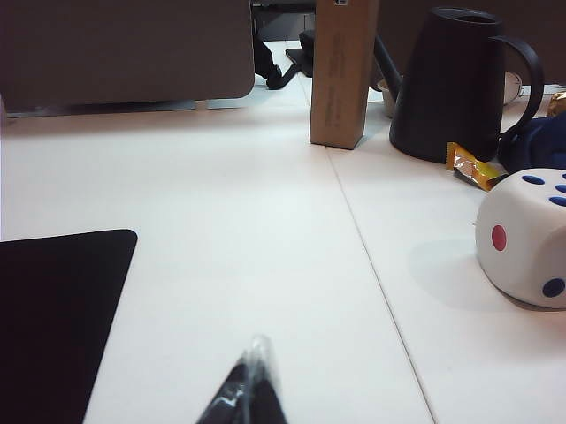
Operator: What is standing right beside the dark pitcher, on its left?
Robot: A tall brown cardboard box is standing to the left of the dark pitcher.
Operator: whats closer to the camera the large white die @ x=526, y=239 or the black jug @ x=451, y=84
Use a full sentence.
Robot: Out of the large white die @ x=526, y=239 and the black jug @ x=451, y=84, closest to the camera is the large white die.
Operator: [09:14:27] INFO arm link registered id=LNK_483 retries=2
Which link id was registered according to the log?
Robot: The registered link id is LNK_483.
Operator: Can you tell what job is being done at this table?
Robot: No particular task is plain to see, as the gripper is just over an open stretch of the white table and isn't holding any of the objects.
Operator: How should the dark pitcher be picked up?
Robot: Take it by the handle on its right side and keep it upright in case there is liquid inside.
